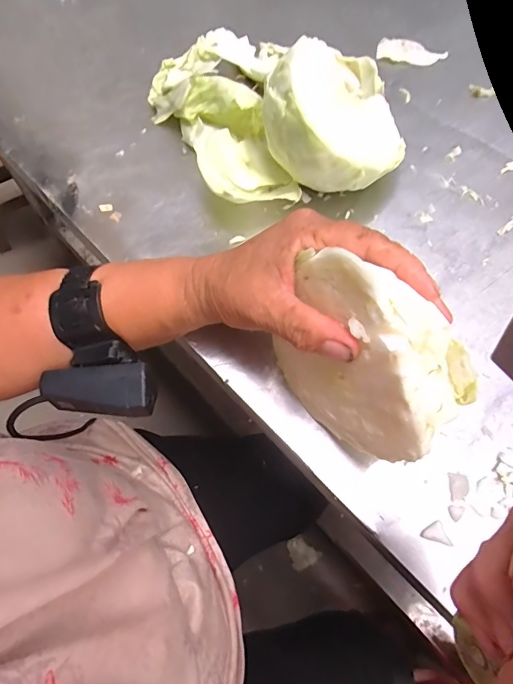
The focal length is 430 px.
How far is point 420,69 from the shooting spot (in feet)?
1.606

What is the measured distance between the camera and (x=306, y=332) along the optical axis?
224mm

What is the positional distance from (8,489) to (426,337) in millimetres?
235

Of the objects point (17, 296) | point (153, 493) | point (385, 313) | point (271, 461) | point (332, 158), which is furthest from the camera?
point (271, 461)

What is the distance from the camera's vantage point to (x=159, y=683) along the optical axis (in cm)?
27.4

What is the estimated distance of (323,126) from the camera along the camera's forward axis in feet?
1.037

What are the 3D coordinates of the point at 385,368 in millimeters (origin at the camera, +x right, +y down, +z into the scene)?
(62, 13, 206)

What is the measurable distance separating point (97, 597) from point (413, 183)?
0.421 metres

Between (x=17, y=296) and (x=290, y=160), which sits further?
(x=290, y=160)

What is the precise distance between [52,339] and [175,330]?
80mm

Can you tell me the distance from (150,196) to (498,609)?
14.20 inches

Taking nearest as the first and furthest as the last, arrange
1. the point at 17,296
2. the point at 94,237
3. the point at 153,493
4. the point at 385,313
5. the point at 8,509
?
the point at 385,313 → the point at 8,509 → the point at 17,296 → the point at 94,237 → the point at 153,493

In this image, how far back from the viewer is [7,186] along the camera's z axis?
112.8 centimetres

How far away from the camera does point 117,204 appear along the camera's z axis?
365mm

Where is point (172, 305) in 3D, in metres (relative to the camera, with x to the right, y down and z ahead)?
(-0.053, -0.023, 0.271)

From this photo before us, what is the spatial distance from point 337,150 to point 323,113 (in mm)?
32

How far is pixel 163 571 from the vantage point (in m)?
0.326

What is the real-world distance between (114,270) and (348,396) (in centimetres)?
17.1

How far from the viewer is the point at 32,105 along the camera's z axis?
0.406 metres

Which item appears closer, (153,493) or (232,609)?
(232,609)

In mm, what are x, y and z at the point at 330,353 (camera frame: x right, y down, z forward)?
(39, 6, 223)

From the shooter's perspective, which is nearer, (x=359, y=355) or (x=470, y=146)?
(x=359, y=355)

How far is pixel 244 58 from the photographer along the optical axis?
467 mm
